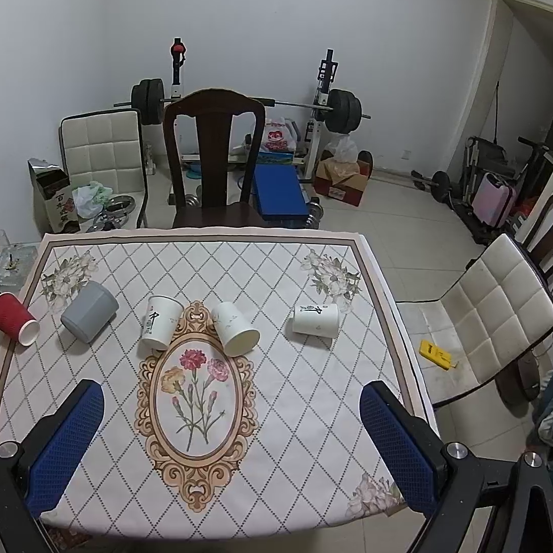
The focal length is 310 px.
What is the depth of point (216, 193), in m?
1.355
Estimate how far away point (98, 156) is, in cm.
129.9
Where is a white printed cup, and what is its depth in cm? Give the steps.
Pixel: (311, 318)
Edges: (293, 321), (339, 321)
Apparent span = 339 − 293 = 46 px
True span ≈ 8.9 cm
Distance from the camera = focal length × true span / apparent span = 310 × 8.9 / 46 = 60.0 cm
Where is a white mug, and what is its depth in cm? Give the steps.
Pixel: (237, 335)
Edges: (226, 301), (245, 352)
Apparent span = √((245 − 226)² + (352 − 301)²) = 54 px
True span ≈ 10.3 cm
Distance from the camera = focal length × true span / apparent span = 310 × 10.3 / 54 = 59.1 cm
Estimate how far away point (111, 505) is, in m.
0.397
